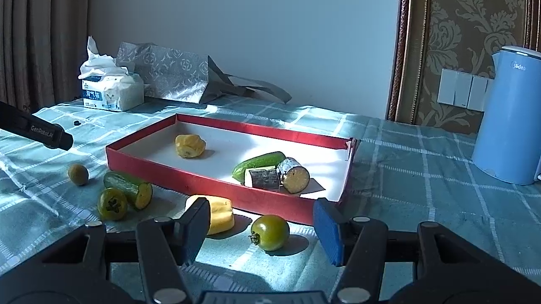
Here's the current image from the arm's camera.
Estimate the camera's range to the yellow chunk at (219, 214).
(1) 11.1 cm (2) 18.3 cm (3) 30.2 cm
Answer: (3) 30.2 cm
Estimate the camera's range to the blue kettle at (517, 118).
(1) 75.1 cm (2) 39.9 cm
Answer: (2) 39.9 cm
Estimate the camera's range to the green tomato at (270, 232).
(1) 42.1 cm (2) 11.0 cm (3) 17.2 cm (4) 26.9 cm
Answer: (4) 26.9 cm
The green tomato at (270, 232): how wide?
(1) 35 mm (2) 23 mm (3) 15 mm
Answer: (1) 35 mm
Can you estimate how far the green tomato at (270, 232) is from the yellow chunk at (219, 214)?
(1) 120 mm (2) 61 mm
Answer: (2) 61 mm
